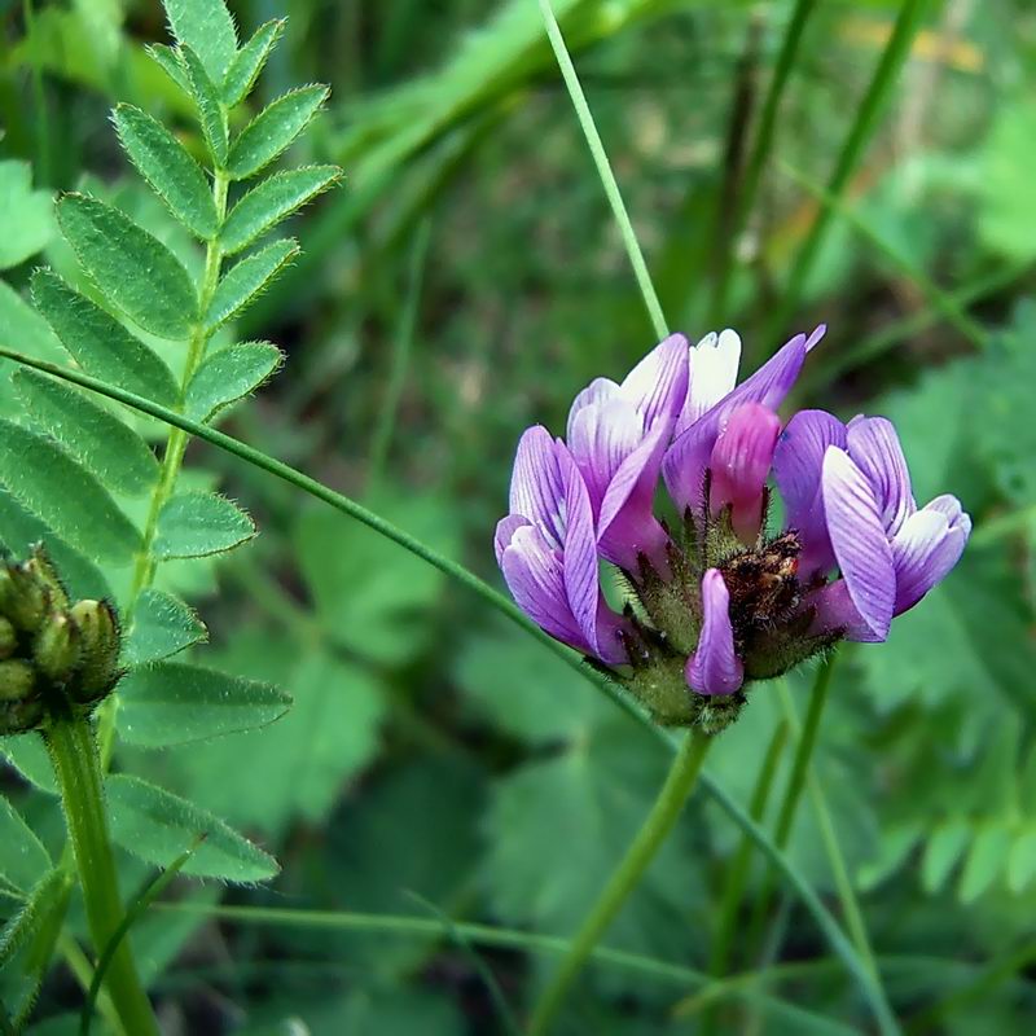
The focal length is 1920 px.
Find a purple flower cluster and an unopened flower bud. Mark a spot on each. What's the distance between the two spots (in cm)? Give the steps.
Purple flower cluster: at (718, 529), depth ≈ 10.8 cm
Unopened flower bud: at (96, 649), depth ≈ 9.3 cm
Offset in the image plane ≈ 3.2 cm
Depth offset = 10.8 - 9.3 = 1.5 cm
Distance = sqrt(offset in the image plane^2 + depth offset^2) = sqrt(3.2^2 + 1.5^2) = 3.5 cm
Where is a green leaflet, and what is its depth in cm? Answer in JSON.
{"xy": [193, 705], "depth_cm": 10.8}
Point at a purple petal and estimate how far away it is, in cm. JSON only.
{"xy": [857, 539], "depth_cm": 9.9}
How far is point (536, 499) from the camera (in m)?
0.10
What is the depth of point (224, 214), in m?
0.11
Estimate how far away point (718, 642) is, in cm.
9.8
